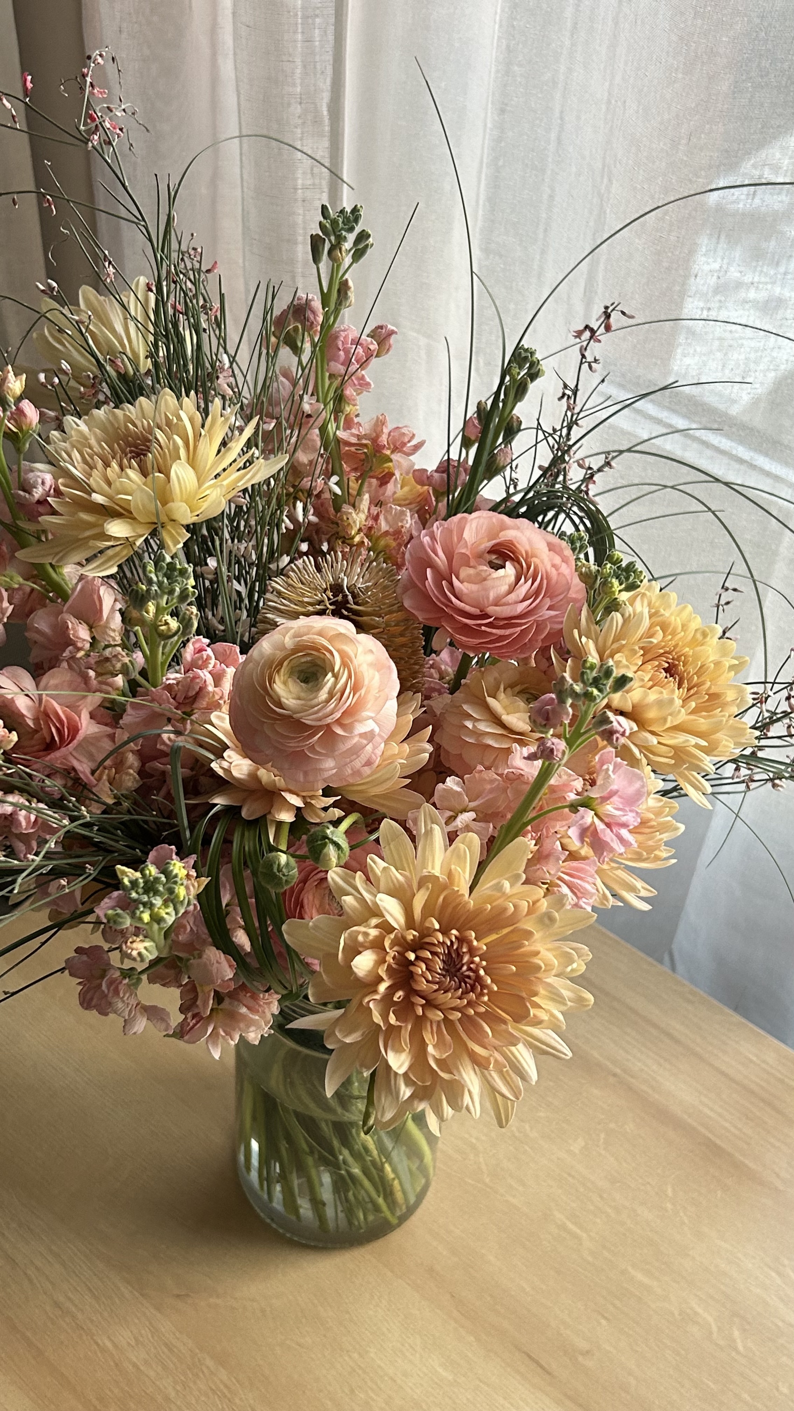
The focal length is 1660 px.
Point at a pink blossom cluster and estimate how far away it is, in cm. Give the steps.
Position in the image: (180, 970)
Opposite edges: (78, 947), (270, 1018)
Size in the image = √((270 − 78)² + (1018 − 947)²) = 205 px
Real size ≈ 9.3 cm
Distance from the camera = focal length × real size ÷ size in the image = 1660 × 9.3 ÷ 205 = 75.3 cm
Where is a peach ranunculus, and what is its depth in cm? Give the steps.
Position in the image: (492, 583)
Opposite edges: (406, 563), (582, 603)
Size in the image = √((582 − 406)² + (603 − 563)²) = 180 px
Real size ≈ 7.9 cm
Distance from the camera = focal length × real size ÷ size in the image = 1660 × 7.9 ÷ 180 = 72.9 cm
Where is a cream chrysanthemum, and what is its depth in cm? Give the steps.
Position in the image: (444, 974)
Opposite edges: (421, 810), (461, 1109)
Size in the image = √((461 − 421)² + (1109 − 810)²) = 302 px
Real size ≈ 12.1 cm
Distance from the camera = focal length × real size ÷ size in the image = 1660 × 12.1 ÷ 302 = 66.5 cm
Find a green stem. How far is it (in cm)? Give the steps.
Position in the image: (537, 790)
Opposite edges: (473, 885), (599, 703)
Size in the image = √((599 − 473)² + (885 − 703)²) = 221 px
Real size ≈ 8.8 cm
Distance from the camera = focal length × real size ÷ size in the image = 1660 × 8.8 ÷ 221 = 66.1 cm
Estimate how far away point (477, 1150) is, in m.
1.05
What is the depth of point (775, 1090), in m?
1.10
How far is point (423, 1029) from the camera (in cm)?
66.6
